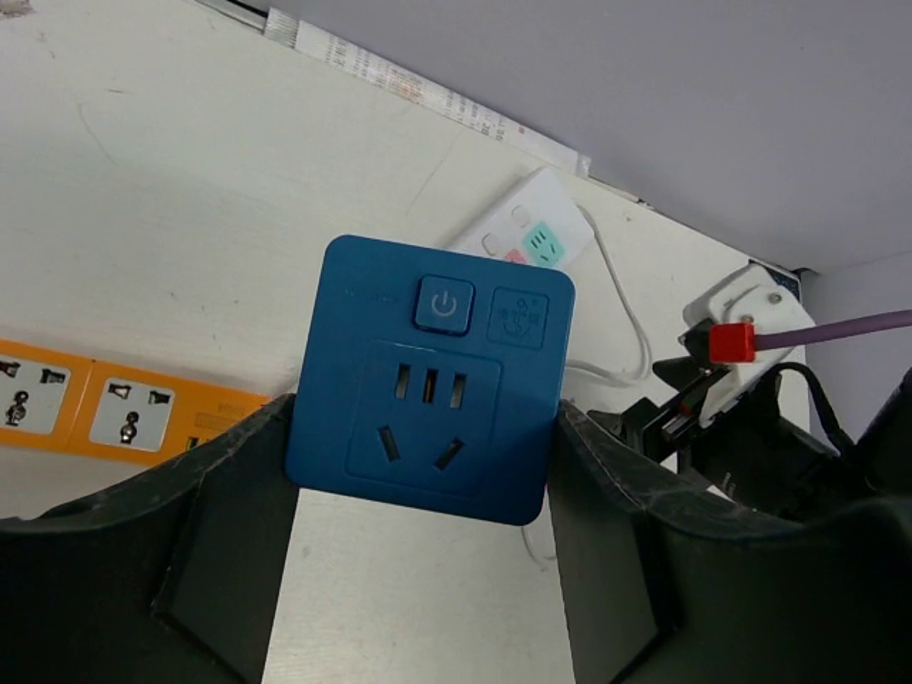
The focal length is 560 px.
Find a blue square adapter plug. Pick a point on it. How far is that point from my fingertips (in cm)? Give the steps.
Where the fingertips would meet: at (425, 410), depth: about 14.9 cm
Blue square adapter plug: at (429, 391), depth: about 12.9 cm
Forward = object depth - fingertip depth = 12.9 - 14.9 = -2.0 cm
Right of the fingertips: about 0.2 cm
Down from the fingertips: about -0.7 cm
Total distance = sqrt(forward^2 + right^2 + down^2) = sqrt((-2.0)^2 + 0.2^2 + (-0.7)^2) = 2.1 cm
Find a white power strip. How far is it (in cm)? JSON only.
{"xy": [533, 227], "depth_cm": 46.0}
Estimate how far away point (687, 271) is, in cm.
60.4
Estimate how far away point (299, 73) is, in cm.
40.8
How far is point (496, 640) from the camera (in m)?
0.415
